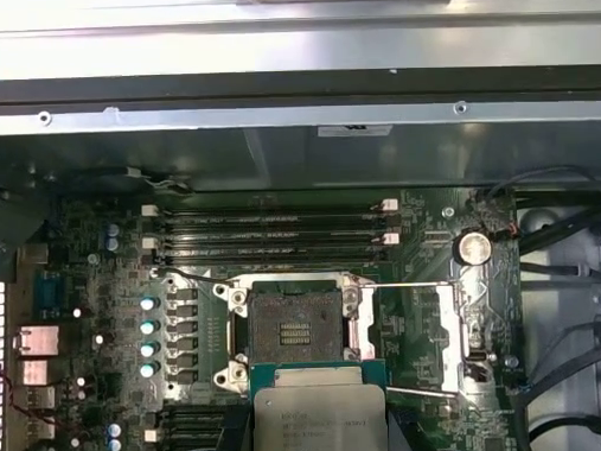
Give me the range from the camera to the cpu cover at [447, 338].
~252 mm
Please tell me the depth of point [55, 418] as seen from the camera.
~274 mm
Is point [512, 443] out past 100 mm from the camera? Reply YES or NO.
YES
What's the z-distance of the chip at [319, 440] from the camera?
~149 mm
Can you tell me whether point [25, 176] or point [88, 255] is closer to the camera?
point [25, 176]
Estimate the distance from the camera to point [184, 205].
~302 mm
